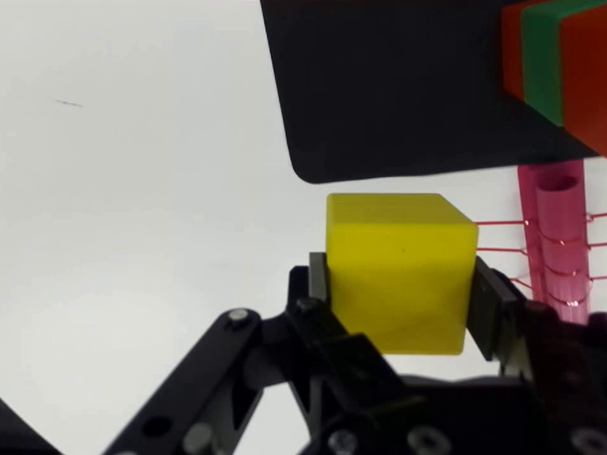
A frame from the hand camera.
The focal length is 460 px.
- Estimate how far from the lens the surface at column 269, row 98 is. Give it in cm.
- Approximately 33.2 cm.
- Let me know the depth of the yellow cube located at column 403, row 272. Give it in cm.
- Roughly 15.5 cm.
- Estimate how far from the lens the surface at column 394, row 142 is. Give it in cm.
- Approximately 33.2 cm.
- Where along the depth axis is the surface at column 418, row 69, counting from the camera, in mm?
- Looks like 305 mm.
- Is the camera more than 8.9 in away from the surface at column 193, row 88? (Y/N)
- Y
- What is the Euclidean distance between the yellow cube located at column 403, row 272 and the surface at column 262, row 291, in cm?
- That's roughly 27.6 cm.
